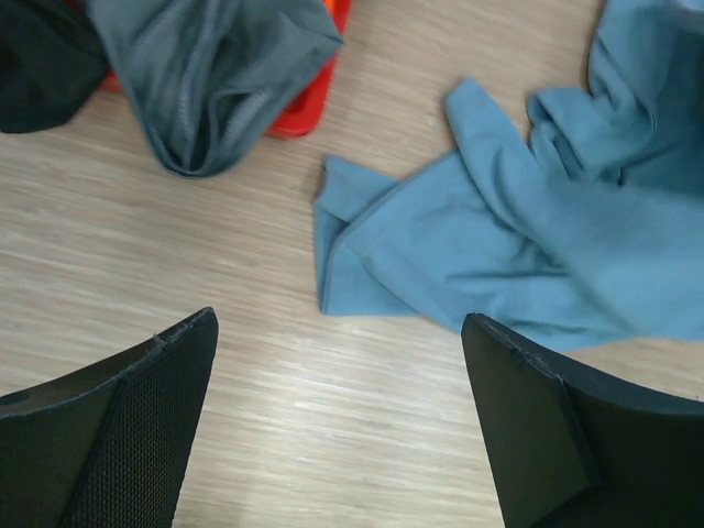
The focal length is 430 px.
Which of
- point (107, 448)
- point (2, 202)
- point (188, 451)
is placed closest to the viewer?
point (107, 448)

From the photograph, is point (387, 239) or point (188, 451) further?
point (387, 239)

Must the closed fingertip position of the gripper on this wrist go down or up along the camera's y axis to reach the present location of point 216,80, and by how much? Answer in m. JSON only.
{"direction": "up", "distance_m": 0.126}

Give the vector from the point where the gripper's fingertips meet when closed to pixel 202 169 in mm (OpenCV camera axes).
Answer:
(-84, -75, 102)

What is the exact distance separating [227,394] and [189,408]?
0.234 metres

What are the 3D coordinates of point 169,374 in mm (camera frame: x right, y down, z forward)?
(-46, 27, 107)

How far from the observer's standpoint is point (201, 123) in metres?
0.250

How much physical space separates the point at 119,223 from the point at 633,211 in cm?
39.3

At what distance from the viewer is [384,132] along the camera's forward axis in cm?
36.9

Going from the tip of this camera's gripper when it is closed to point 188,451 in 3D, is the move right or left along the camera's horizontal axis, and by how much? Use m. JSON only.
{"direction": "left", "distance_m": 0.043}

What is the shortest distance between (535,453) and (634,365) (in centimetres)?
39.4

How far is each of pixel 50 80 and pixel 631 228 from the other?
396 millimetres

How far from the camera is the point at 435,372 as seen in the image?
0.373 metres

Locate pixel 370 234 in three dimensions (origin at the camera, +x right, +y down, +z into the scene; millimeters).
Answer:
(14, -26, 358)

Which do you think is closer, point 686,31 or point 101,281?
point 101,281

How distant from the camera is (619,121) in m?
0.382

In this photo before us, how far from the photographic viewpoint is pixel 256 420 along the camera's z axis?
34.5 cm

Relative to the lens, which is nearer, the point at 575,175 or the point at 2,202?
the point at 2,202

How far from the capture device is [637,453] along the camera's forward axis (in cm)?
6.2

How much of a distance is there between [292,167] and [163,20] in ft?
0.464

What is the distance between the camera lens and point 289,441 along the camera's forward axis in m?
0.350

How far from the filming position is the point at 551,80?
0.399 meters

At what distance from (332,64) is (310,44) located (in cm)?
4.3

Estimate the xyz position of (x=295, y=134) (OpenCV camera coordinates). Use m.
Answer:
(-0.038, -0.086, 0.283)

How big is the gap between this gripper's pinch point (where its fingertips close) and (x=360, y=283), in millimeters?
213

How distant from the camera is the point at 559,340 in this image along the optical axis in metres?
0.367

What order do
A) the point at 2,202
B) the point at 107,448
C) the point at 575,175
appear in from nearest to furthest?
1. the point at 107,448
2. the point at 2,202
3. the point at 575,175
